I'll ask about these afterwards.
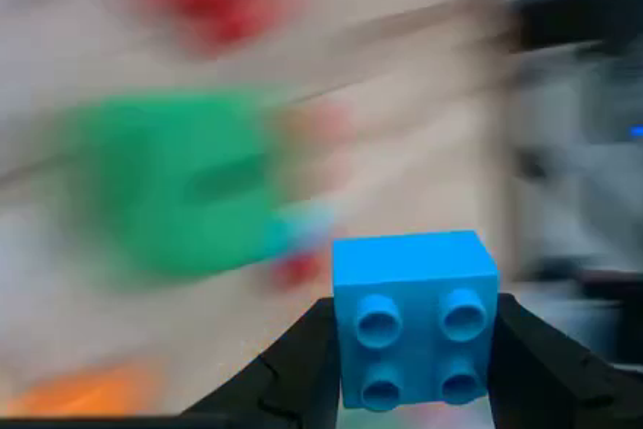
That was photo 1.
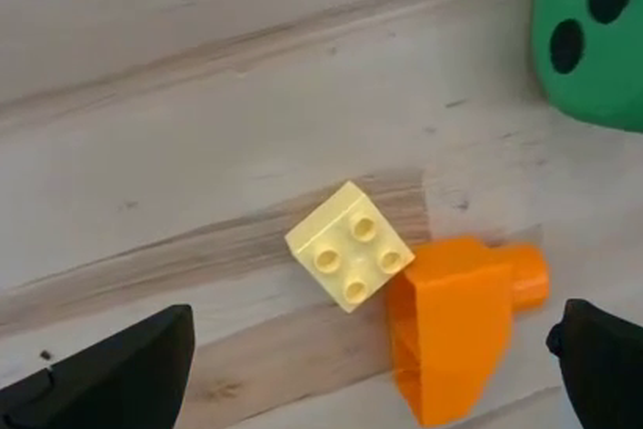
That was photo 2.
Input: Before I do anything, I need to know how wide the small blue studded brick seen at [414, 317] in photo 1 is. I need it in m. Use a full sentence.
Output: The small blue studded brick seen at [414, 317] in photo 1 measures 0.030 metres across.
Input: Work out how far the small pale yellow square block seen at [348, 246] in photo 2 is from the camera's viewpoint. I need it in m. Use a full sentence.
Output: Looking through the camera, the small pale yellow square block seen at [348, 246] in photo 2 is about 0.170 metres away.
